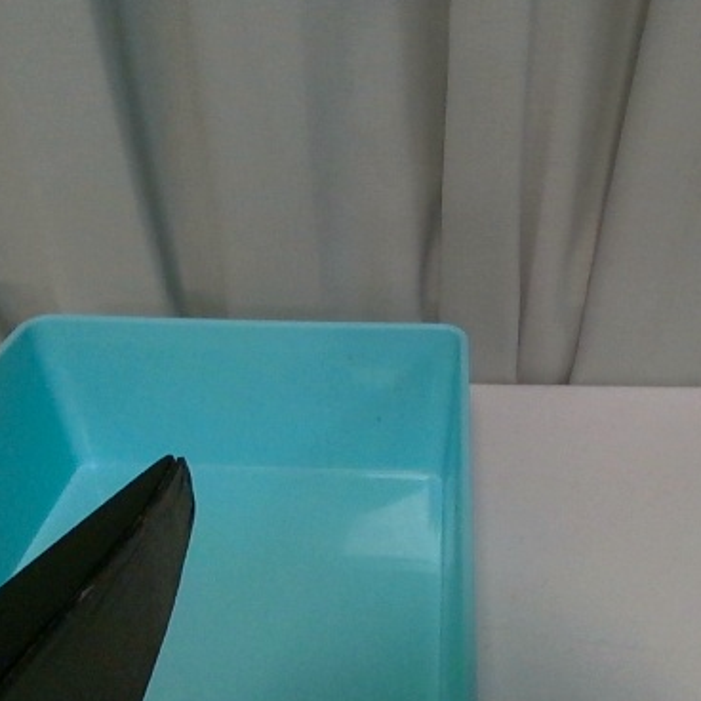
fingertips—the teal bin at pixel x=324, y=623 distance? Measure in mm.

307

